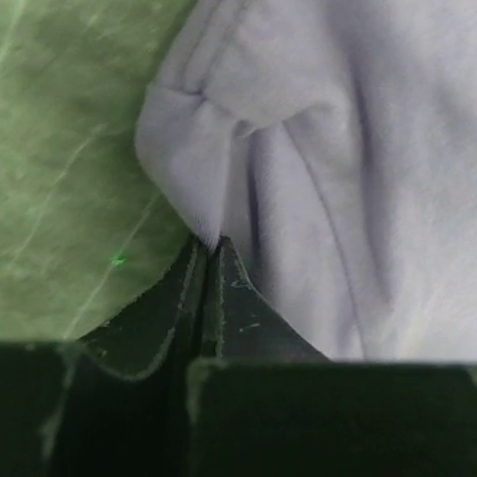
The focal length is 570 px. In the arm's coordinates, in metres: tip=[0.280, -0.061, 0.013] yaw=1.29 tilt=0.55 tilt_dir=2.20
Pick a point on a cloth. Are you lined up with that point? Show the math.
Cloth: pixel (425, 94)
Going straight down, the gripper lands at: (211, 246)
Error right in the picture ≈ 0.058 m
Error up in the picture ≈ 0.037 m
Picture right, in the arm's axes = (cos(yaw), sin(yaw)) = (cos(1.29), sin(1.29)) = (0.277, 0.961)
Picture up, in the arm's axes = (-sin(yaw), cos(yaw)) = (-0.961, 0.277)
Move = error right * picture right + error up * picture up = 0.058 * (0.277, 0.961) + 0.037 * (-0.961, 0.277) = (-0.019, 0.066) m
New position = tip + move = (0.280, -0.061) + (-0.019, 0.066) = (0.261, 0.005) m
Distance to move = sqrt((-0.019)^2 + 0.066^2) = 0.069 m
Lined up (within 0.02 m)? 0.069 >= 0.02, so no
